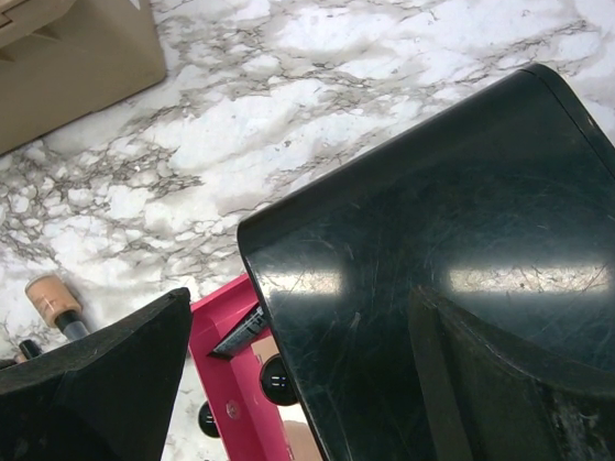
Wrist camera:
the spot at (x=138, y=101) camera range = 20.9 inches
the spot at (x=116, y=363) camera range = 3.7 inches
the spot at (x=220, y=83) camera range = 19.7 inches
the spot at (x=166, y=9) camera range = 21.6 inches
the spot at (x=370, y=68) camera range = 17.7 inches
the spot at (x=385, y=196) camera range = 8.8 inches
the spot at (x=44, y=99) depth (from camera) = 19.2 inches
